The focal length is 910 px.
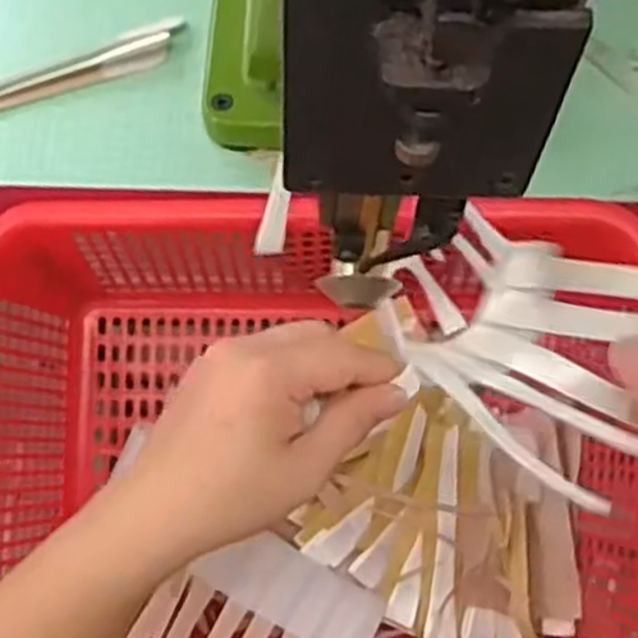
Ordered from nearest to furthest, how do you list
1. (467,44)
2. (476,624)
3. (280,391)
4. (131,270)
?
(467,44)
(280,391)
(476,624)
(131,270)

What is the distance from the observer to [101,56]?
59.5cm

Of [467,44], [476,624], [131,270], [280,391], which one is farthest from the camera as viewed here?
[131,270]

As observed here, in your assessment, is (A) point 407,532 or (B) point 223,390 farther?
(A) point 407,532

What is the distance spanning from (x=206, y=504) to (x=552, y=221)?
305 millimetres

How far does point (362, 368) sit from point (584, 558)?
30.8cm

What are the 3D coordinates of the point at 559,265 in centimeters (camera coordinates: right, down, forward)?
(11.2, -2.5, 43.3)

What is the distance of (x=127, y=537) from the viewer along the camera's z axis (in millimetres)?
349

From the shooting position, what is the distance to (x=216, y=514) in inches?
13.76

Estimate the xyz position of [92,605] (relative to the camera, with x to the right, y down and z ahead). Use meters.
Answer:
(-0.090, 0.114, 0.349)

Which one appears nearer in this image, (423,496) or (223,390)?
(223,390)

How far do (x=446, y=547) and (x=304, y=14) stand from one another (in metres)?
0.446

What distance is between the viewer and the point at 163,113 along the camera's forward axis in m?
0.580

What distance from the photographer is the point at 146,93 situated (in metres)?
0.586

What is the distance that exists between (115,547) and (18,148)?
32.0 cm

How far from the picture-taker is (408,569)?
0.602 metres

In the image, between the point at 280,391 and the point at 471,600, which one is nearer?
the point at 280,391

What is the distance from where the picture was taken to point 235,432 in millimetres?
346

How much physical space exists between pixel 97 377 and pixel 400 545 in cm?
24.8

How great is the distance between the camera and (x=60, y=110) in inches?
22.97

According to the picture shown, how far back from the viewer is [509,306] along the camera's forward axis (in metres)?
0.456

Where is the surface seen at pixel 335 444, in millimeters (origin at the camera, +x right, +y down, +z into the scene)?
(7, 50, 357)

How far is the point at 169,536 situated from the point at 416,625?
297 millimetres
